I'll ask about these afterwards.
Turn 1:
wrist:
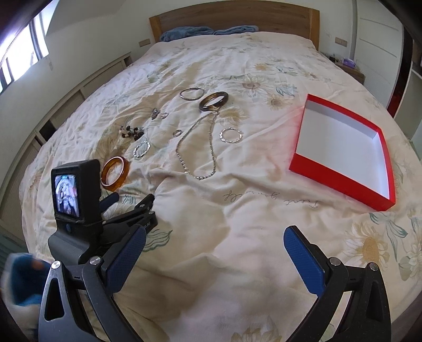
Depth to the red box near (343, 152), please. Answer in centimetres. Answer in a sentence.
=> The distance from the camera to the red box near (343, 152) comes out to 23.4 cm.
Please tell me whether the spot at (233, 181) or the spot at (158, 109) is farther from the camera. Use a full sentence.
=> In this photo, of the spot at (233, 181) and the spot at (158, 109), the more distant one is the spot at (158, 109).
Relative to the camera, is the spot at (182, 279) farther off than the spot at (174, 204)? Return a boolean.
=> False
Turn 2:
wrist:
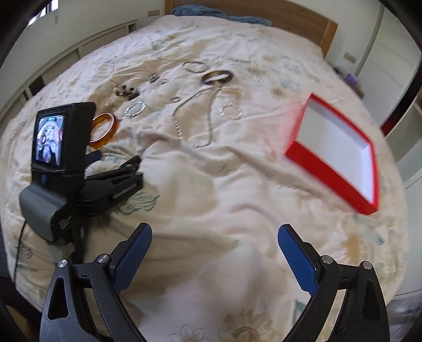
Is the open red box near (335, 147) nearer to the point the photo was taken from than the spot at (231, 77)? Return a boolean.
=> True
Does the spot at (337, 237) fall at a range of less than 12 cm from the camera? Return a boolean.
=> False
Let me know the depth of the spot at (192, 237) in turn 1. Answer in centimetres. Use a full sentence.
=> The spot at (192, 237) in turn 1 is at a depth of 19.1 cm.
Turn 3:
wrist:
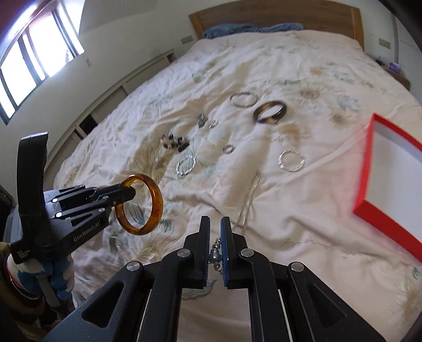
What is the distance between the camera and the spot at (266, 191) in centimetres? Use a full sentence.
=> Relative to the camera, the spot at (266, 191) sits at a depth of 22.1 cm.
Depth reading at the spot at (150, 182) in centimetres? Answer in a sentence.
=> The distance from the camera to the spot at (150, 182) comes out to 19.0 cm.
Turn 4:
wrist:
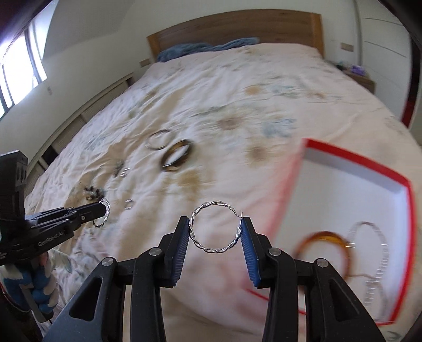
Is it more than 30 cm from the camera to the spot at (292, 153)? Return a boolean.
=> False
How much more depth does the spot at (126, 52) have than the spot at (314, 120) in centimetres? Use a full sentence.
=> Relative to the spot at (314, 120), the spot at (126, 52) is further back by 112.4 cm.
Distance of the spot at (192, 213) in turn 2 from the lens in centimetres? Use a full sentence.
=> The range from the camera to the spot at (192, 213) in turn 2 is 17.9 cm.
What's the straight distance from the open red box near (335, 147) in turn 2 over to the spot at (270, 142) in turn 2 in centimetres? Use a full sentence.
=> From the open red box near (335, 147) in turn 2 to the spot at (270, 142) in turn 2 it is 16.2 cm.
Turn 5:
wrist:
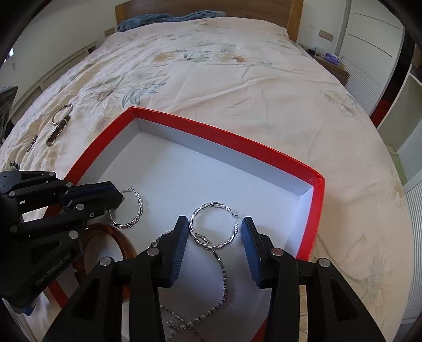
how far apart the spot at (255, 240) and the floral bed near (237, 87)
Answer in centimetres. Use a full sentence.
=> The direct distance between the spot at (255, 240) and the floral bed near (237, 87) works out to 20.9 cm.
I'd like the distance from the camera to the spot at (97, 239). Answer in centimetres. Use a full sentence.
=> From the lens, the spot at (97, 239) is about 11.4 cm away.
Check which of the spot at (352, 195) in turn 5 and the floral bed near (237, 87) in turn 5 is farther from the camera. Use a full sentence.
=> Between the spot at (352, 195) in turn 5 and the floral bed near (237, 87) in turn 5, the one lying at greater depth is the floral bed near (237, 87) in turn 5.
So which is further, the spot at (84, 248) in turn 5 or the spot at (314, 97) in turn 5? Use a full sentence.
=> Ranking the spot at (84, 248) in turn 5 and the spot at (314, 97) in turn 5 by depth, the farther comes out as the spot at (314, 97) in turn 5.
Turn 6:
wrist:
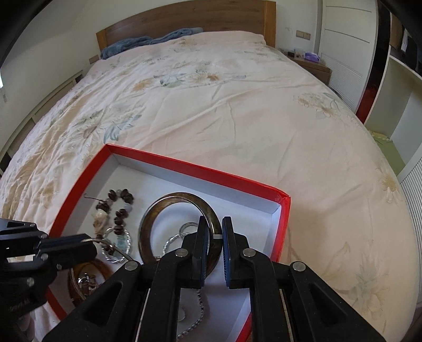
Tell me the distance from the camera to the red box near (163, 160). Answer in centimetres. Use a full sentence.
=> From the lens, the red box near (163, 160) is about 14.3 cm away.
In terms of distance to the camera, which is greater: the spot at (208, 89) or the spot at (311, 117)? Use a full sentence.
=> Between the spot at (208, 89) and the spot at (311, 117), the one lying at greater depth is the spot at (208, 89).
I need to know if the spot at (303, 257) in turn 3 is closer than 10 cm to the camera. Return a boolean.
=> False
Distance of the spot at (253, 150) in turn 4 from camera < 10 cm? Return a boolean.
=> False
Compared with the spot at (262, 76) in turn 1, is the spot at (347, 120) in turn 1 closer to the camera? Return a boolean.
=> True
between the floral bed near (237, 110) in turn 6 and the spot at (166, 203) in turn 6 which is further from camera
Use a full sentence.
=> Between the floral bed near (237, 110) in turn 6 and the spot at (166, 203) in turn 6, the object deeper in the scene is the floral bed near (237, 110) in turn 6.
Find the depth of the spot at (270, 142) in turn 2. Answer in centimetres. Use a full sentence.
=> The estimated depth of the spot at (270, 142) in turn 2 from the camera is 24.7 cm.
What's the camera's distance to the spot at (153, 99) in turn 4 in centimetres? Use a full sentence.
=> The spot at (153, 99) in turn 4 has a depth from the camera of 57.7 cm.
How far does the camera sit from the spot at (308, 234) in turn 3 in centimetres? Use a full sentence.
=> The spot at (308, 234) in turn 3 is at a depth of 16.0 cm.
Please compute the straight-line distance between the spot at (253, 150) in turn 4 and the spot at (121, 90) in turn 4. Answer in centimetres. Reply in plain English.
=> Straight-line distance, the spot at (253, 150) in turn 4 to the spot at (121, 90) in turn 4: 211.9 cm.
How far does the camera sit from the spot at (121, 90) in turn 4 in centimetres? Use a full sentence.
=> The distance from the camera to the spot at (121, 90) in turn 4 comes out to 158.4 cm.
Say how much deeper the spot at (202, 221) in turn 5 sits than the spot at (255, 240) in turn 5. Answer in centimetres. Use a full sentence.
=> The difference in camera distance, the spot at (202, 221) in turn 5 minus the spot at (255, 240) in turn 5, is 3.7 cm.
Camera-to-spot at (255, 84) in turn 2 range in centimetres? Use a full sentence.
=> The distance from the camera to the spot at (255, 84) in turn 2 comes out to 33.1 cm.
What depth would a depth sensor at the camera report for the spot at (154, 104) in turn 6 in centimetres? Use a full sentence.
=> From the lens, the spot at (154, 104) in turn 6 is about 26.9 cm away.
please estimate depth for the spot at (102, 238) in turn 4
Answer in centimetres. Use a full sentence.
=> Along the camera's viewing axis, the spot at (102, 238) in turn 4 is 21.6 cm out.
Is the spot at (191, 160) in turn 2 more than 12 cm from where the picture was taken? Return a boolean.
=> True
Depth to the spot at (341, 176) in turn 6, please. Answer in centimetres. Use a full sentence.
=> The range from the camera to the spot at (341, 176) in turn 6 is 14.1 cm.
